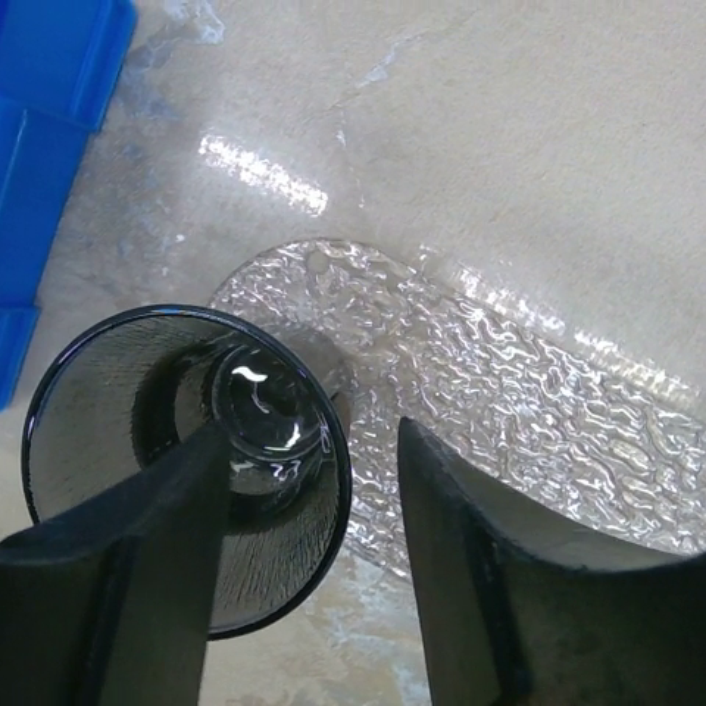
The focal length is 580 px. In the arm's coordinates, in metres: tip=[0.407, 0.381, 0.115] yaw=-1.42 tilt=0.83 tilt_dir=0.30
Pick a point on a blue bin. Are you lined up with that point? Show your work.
Blue bin: at (3, 81)
Where the gripper would land if it went straight down: (349, 391)
Error right in the picture ≈ -0.103 m
Error up in the picture ≈ 0.105 m
Picture right, in the arm's axes = (cos(yaw), sin(yaw)) = (cos(-1.42), sin(-1.42)) = (0.150, -0.989)
Picture up, in the arm's axes = (-sin(yaw), cos(yaw)) = (0.989, 0.150)
Move = error right · picture right + error up · picture up = -0.103 · (0.150, -0.989) + 0.105 · (0.989, 0.150) = (0.088, 0.118) m
New position = tip + move = (0.407, 0.381) + (0.088, 0.118) = (0.495, 0.499) m
Length of the move = √(0.088² + 0.118²) = 0.147 m
Lined up (within 0.02 m)? 0.147 ≥ 0.02, so no
